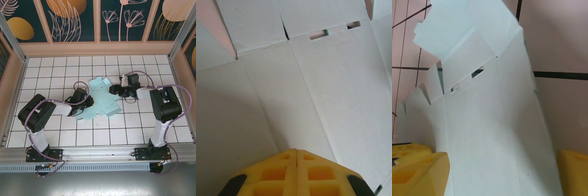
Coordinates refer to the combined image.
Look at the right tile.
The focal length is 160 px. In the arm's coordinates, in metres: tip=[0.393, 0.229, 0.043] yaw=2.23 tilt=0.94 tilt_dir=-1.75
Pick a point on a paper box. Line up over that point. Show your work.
Paper box: pixel (490, 122)
Where the gripper would land: (525, 154)
Gap right in the image ≈ -0.036 m
Gap up in the image ≈ 0.023 m
Image right, in the arm's axes = (cos(yaw), sin(yaw)) = (cos(2.23), sin(2.23)) = (-0.612, 0.790)
Image up, in the arm's axes = (-sin(yaw), cos(yaw)) = (-0.790, -0.612)
Move = gap right * image right + gap up * image up = -0.036 * (-0.612, 0.790) + 0.023 * (-0.790, -0.612) = (0.004, -0.043) m
Goal = tip + move = (0.393, 0.229) + (0.004, -0.043) = (0.397, 0.186) m
Distance to move = sqrt(0.004^2 + (-0.043)^2) = 0.043 m
Lined up before moving (within 0.02 m)? 0.043 >= 0.02, so no
